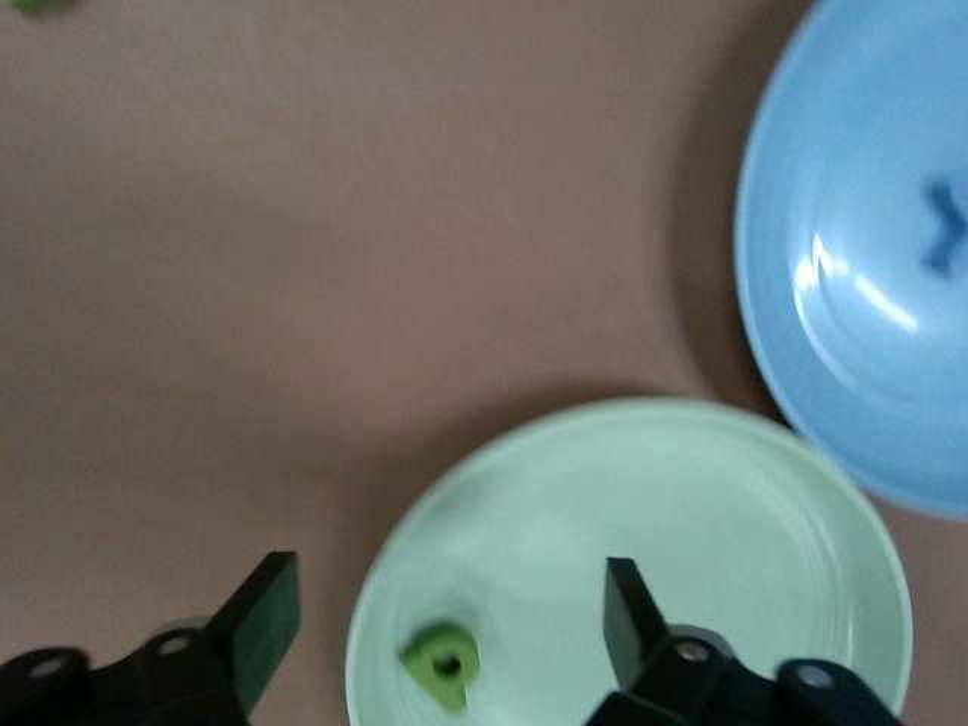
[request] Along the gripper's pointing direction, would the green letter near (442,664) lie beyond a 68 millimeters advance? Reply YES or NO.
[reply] NO
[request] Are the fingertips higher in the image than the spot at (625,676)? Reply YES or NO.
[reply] YES
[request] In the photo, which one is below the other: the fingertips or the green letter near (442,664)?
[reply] the green letter near (442,664)
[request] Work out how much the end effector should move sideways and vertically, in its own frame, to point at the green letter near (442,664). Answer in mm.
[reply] left: 7 millimeters, down: 49 millimeters
